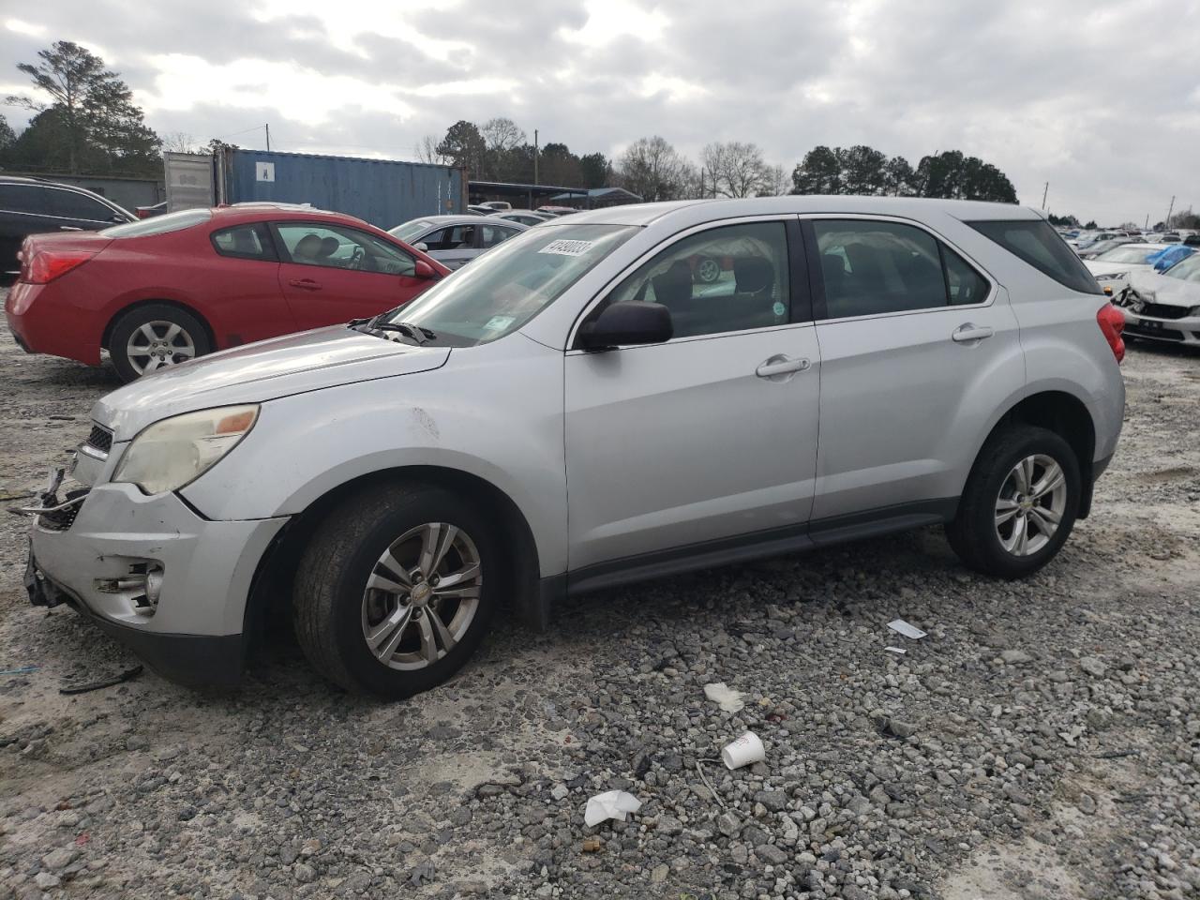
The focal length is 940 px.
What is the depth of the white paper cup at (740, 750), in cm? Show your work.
Edges: (721, 757), (763, 743)
Actual span ~ 13.7 cm
Apparent span = sqrt((763 - 721)**2 + (757 - 743)**2) = 44 px
Depth = focal length * actual span / apparent span = 940 * 13.7 / 44 = 292.7 cm
